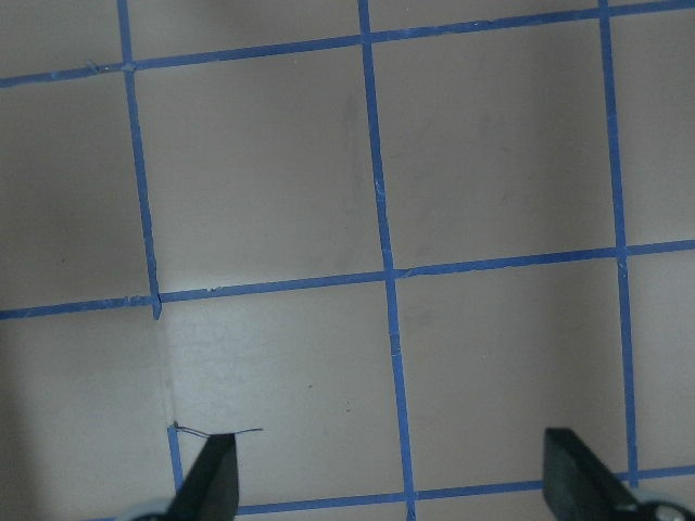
How far from the camera would you say point 13,397 is in cm?
54.5 cm or so.
Kindly provide the distance between point 13,397 and point 352,443. Use cm.
approx 37.0 cm
What distance separates point 352,443 from the camera in cm?
Approximately 53.9 cm.
How far into the scene is point 472,179, counting from the camera in cm?
Close to 51.4 cm.
I'm wondering how far point 62,102 is from point 260,226. Use cm.
That's roughly 23.9 cm.
In this picture, how far from the camera is point 260,226 in cm?
That's 52.3 cm.
depth from camera for point 62,102
Use cm.
Close to 51.7 cm.
What's the camera's distance to point 64,355 in cm?
It's 53.9 cm away.
